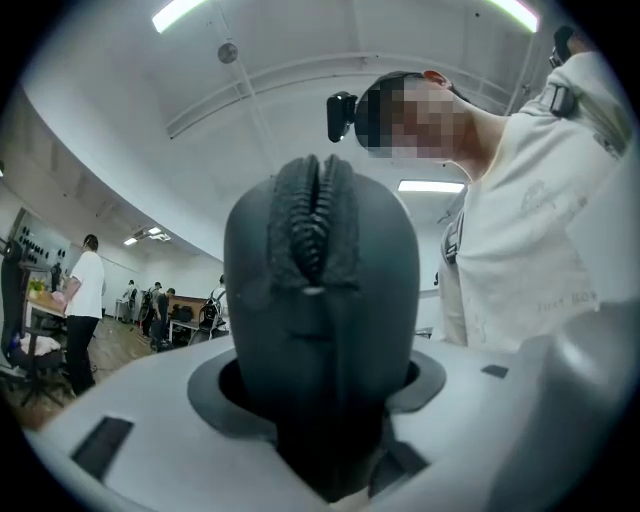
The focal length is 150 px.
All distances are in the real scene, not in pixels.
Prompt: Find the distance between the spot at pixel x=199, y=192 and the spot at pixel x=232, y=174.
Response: Around 695 mm, point to point.

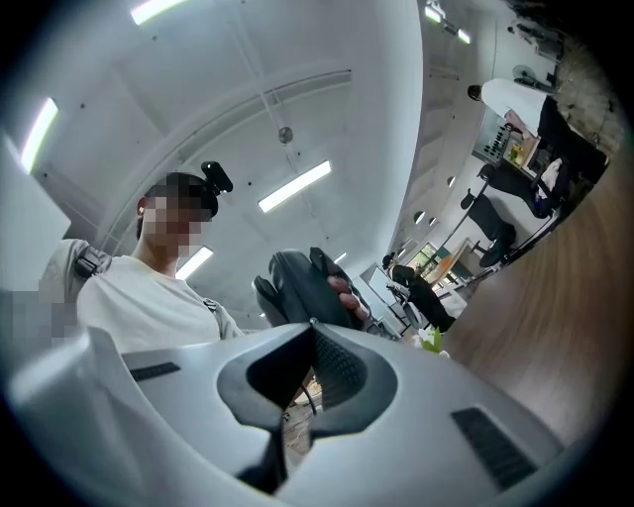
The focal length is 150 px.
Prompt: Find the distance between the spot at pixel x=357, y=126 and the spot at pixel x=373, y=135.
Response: Around 410 mm, point to point.

